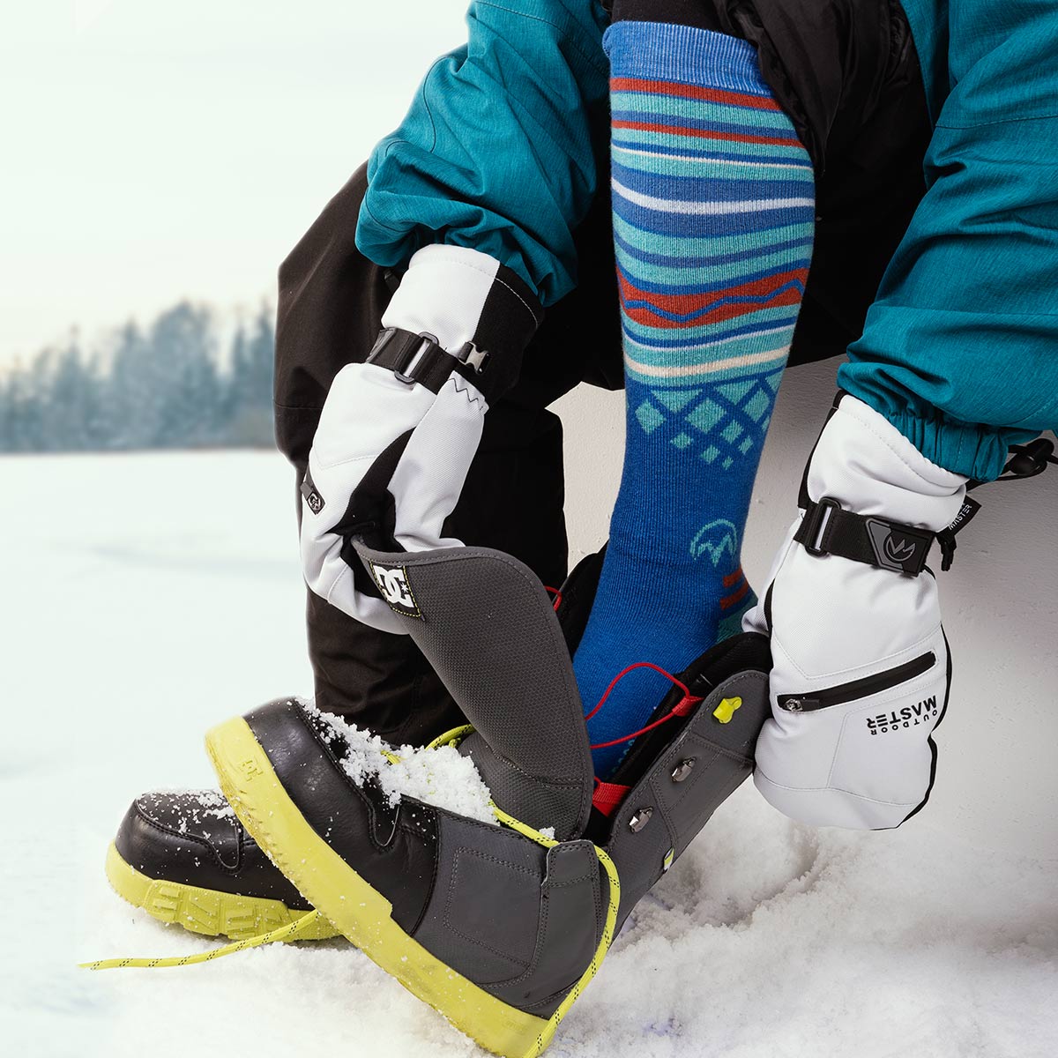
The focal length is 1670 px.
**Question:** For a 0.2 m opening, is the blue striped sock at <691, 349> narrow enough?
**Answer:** Yes

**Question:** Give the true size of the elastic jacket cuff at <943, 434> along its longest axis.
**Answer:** 0.103 m

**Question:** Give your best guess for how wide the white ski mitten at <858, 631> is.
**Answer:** 0.117 m

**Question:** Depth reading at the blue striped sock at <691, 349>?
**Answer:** 0.992 m

